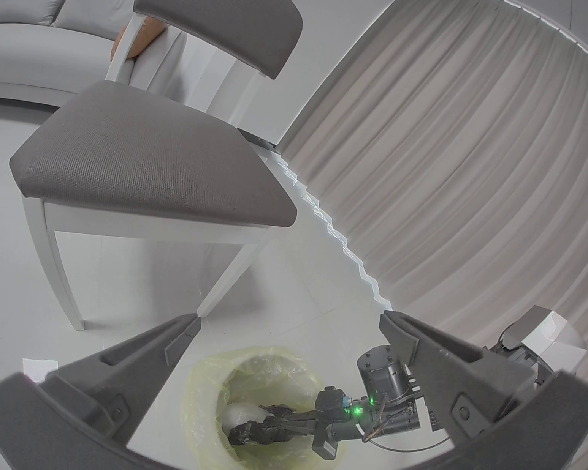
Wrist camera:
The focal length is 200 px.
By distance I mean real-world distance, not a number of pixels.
range point (346, 93) to point (316, 202) - 109.9 centimetres
depth of point (346, 93) - 155.4 centimetres
depth reading for point (259, 57) - 35.5 centimetres
distance camera to point (387, 186) - 136.8 centimetres
farther object (point (442, 255) | point (214, 152)) - point (442, 255)
